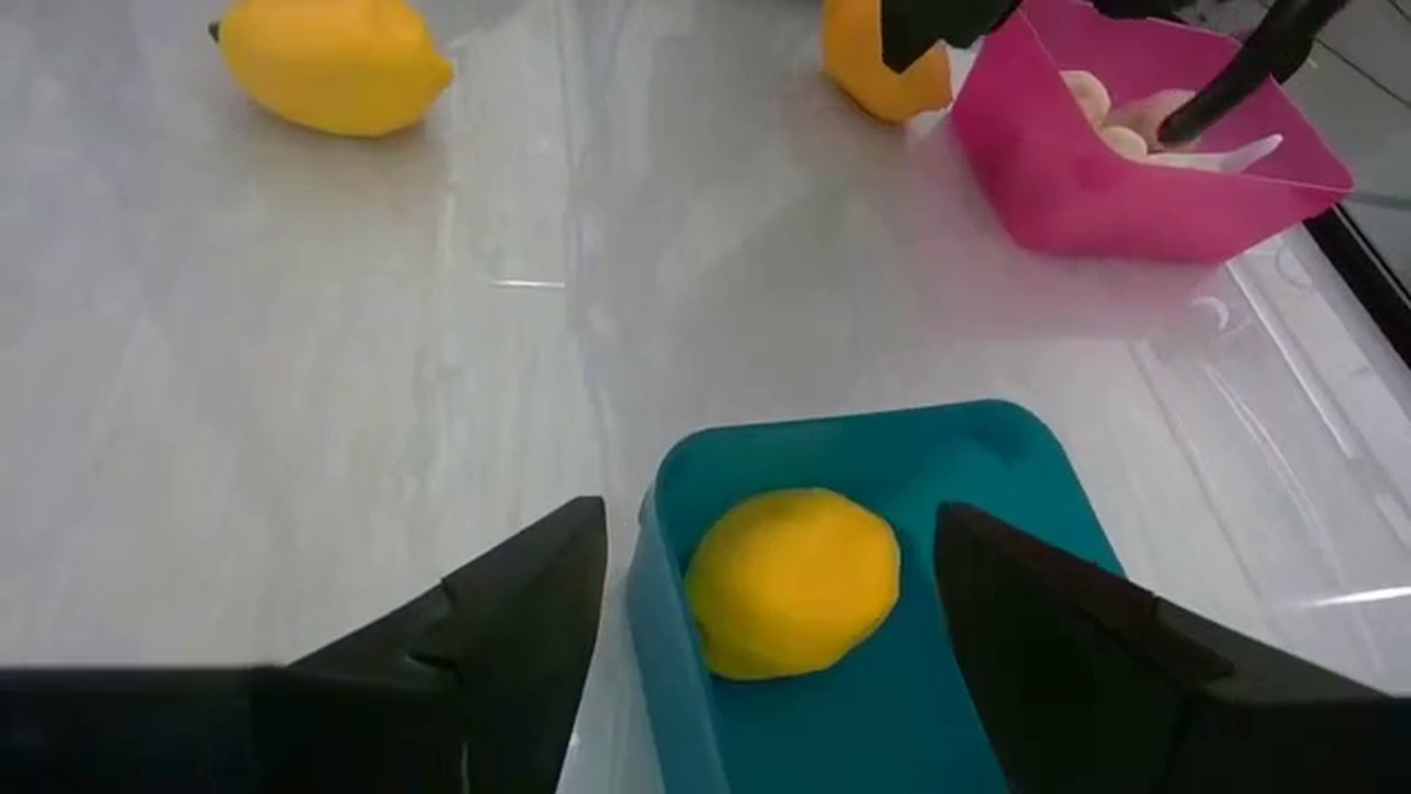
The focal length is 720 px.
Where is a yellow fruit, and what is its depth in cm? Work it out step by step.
Pixel: (796, 563)
Endpoints: (777, 493), (812, 671)
Size in the image = √((812 - 777)² + (671 - 493)²) = 181 px
True size ≈ 4.6 cm
Depth = focal length · true size / size in the image = 720 · 4.6 / 181 = 18.3 cm
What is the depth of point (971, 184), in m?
0.385
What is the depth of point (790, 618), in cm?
17.6
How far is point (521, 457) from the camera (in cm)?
22.7
